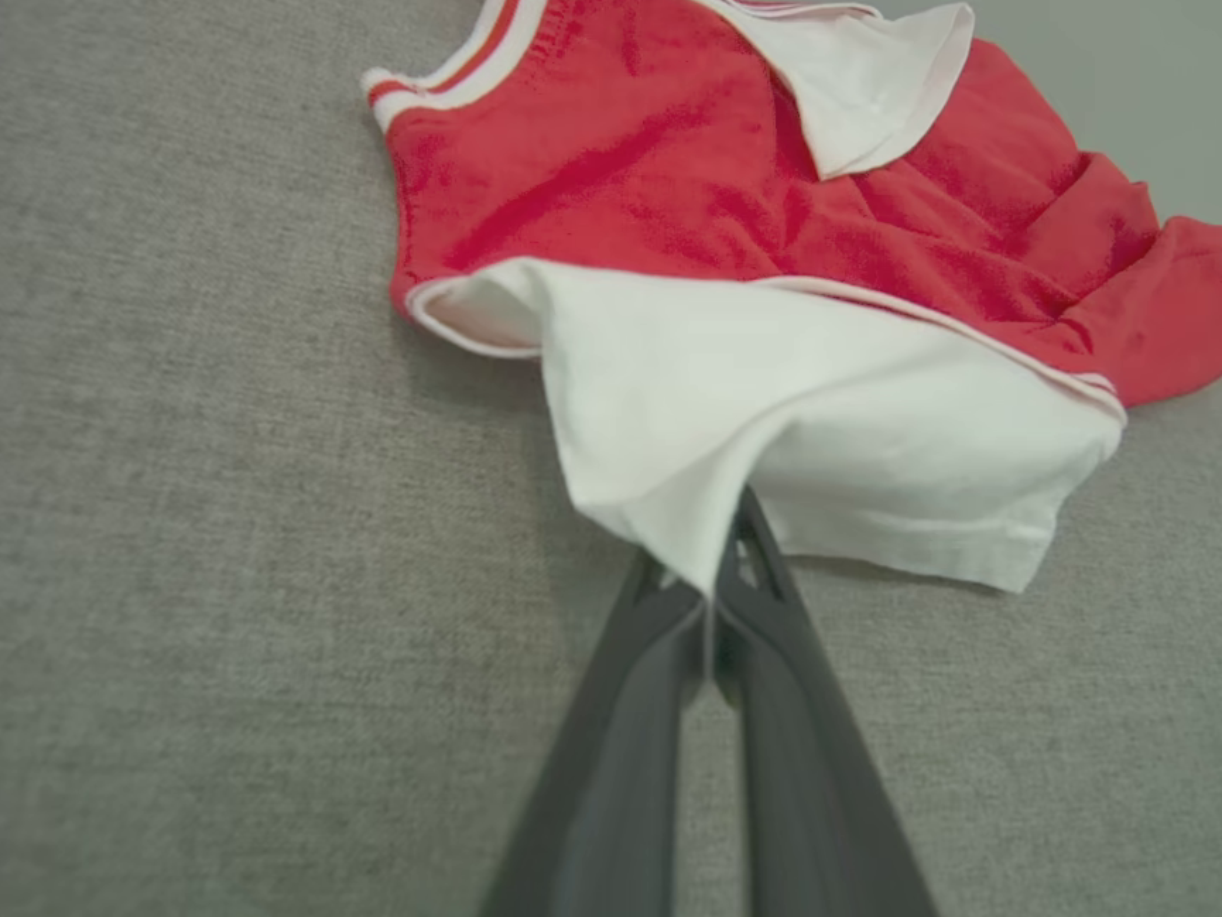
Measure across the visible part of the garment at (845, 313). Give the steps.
Physical size ≈ 19.0 cm
Edge pixels: (476, 28), (1070, 488)
Size in pixels = √((1070 - 476)² + (488 - 28)²) = 751 px
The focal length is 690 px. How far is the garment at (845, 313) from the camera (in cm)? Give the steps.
Depth = focal length · physical size / size in pixels = 690 · 19.0 / 751 = 17.5 cm
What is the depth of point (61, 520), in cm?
9.5
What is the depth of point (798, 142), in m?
0.20
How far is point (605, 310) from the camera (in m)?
0.12
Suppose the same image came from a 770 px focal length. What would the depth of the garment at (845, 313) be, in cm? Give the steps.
Depth = focal length · physical size / size in pixels = 770 · 19.0 / 751 = 19.5 cm
